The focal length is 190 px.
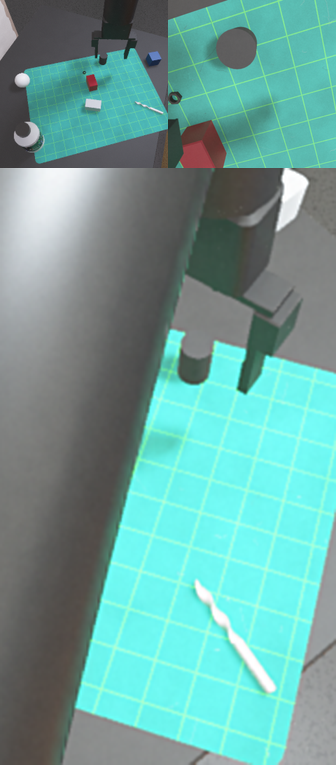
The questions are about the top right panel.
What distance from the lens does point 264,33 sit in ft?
0.48

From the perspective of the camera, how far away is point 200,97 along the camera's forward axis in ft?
0.55

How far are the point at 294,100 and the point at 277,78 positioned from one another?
26 mm

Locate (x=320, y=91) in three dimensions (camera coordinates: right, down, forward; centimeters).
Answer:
(6.0, 0.6, 16.0)

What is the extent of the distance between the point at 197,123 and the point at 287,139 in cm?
8.6

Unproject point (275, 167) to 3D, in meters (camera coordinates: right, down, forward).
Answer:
(0.024, 0.085, 0.189)

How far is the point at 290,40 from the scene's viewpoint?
0.483 ft

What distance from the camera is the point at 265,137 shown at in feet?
0.58

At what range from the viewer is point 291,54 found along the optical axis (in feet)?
0.49

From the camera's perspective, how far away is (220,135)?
0.585 ft

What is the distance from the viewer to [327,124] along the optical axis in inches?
6.73

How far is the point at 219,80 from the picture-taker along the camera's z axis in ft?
0.53

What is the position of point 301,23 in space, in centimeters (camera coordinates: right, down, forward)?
(3.9, -4.7, 14.3)

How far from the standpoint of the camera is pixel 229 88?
16.3 cm
